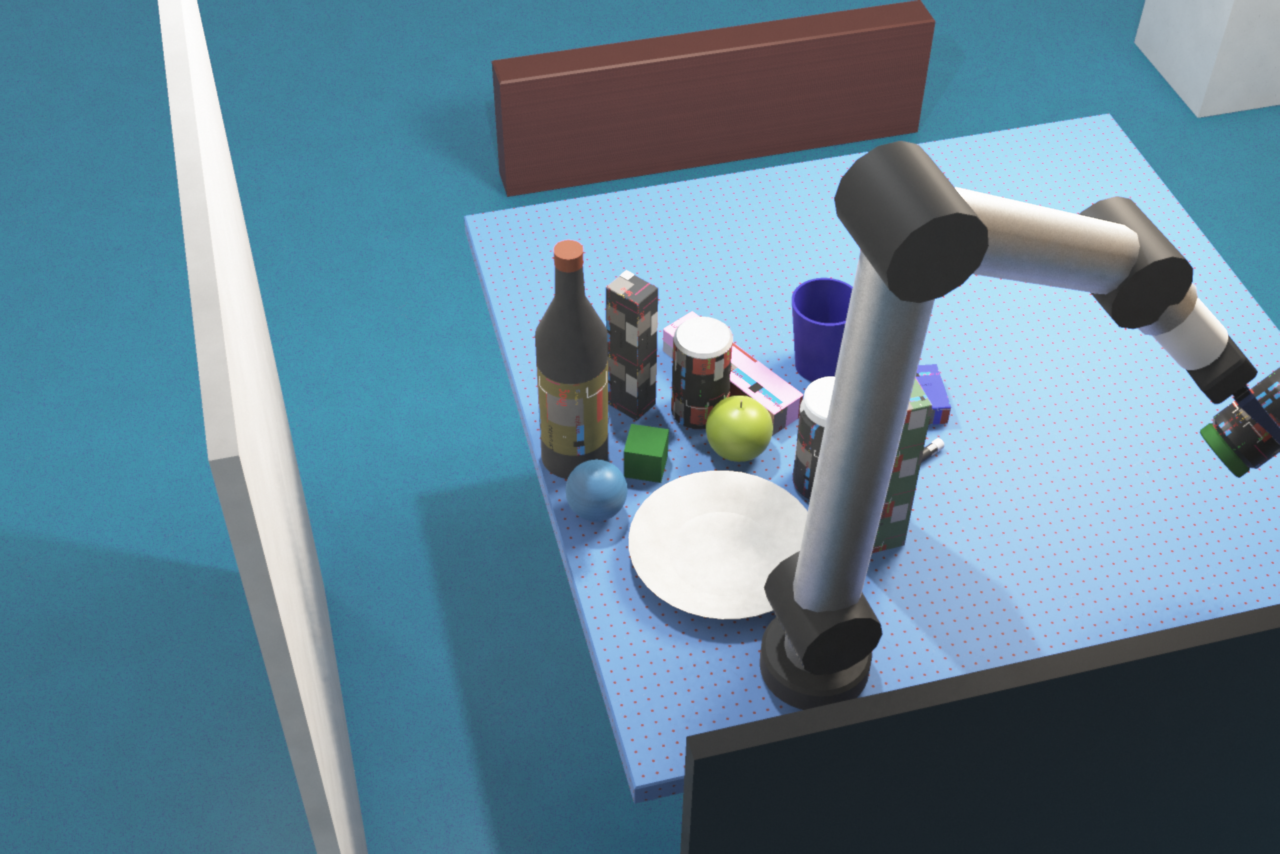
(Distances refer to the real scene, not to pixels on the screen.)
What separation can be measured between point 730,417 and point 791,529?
14.2 centimetres

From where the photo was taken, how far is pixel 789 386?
72.59 inches

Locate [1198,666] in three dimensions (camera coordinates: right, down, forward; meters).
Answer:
(0.425, 0.182, 1.228)

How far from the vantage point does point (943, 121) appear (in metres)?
3.461

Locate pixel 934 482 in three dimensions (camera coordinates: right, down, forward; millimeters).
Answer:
(327, 62, 1794)

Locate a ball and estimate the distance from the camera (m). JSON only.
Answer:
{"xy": [596, 490], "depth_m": 1.705}

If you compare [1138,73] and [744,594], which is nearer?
[744,594]

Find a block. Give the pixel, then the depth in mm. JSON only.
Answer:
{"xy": [646, 453], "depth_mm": 1763}

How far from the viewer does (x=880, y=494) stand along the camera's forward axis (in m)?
1.401

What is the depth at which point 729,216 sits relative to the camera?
211.2 cm

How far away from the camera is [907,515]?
1.693 m

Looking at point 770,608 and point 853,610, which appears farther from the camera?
point 770,608

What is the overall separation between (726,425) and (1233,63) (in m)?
2.124

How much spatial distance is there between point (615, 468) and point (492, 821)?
79.1 centimetres

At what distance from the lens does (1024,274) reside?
131.6cm

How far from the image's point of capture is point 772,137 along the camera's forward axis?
10.942 ft

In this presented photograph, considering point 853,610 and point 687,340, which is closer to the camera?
point 853,610

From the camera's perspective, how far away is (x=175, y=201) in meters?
3.254

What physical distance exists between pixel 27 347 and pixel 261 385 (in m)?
1.529
